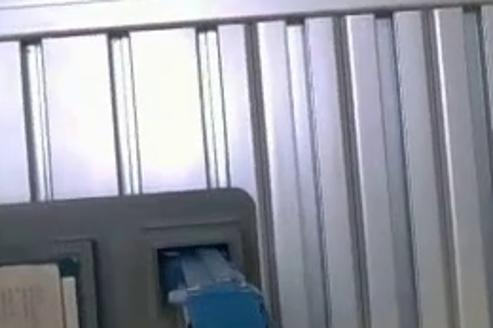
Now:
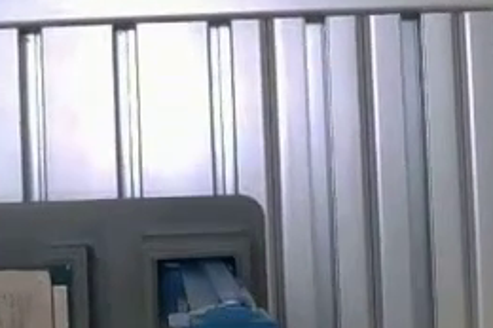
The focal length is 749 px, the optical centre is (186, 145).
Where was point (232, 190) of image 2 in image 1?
[224, 183]
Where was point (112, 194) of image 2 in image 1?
[114, 191]
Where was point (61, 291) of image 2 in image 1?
[70, 282]
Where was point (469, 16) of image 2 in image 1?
[438, 12]
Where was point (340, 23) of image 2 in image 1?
[319, 24]
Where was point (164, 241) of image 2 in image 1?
[163, 232]
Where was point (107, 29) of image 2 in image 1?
[102, 38]
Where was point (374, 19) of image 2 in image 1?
[350, 19]
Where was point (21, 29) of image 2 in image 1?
[23, 41]
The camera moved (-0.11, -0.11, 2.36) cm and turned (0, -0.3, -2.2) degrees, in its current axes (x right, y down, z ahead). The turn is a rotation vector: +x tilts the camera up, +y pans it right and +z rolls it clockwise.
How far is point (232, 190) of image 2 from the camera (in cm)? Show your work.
In image 1: (224, 183)
Lens distortion: small
Without the rotation = (224, 183) rotated by (0, 0.3, 2.2) degrees = (226, 185)
Disparity in x = 226 - 232 = -6 px, too small to triangulate
Depth ≈ 30.7 cm
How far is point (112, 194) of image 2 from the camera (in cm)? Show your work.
In image 1: (114, 191)
Lens distortion: small
Without the rotation = (114, 191) rotated by (0, 0.3, 2.2) degrees = (116, 188)
Disparity in y = 188 - 194 = -6 px, too small to triangulate
Depth ≈ 30.7 cm
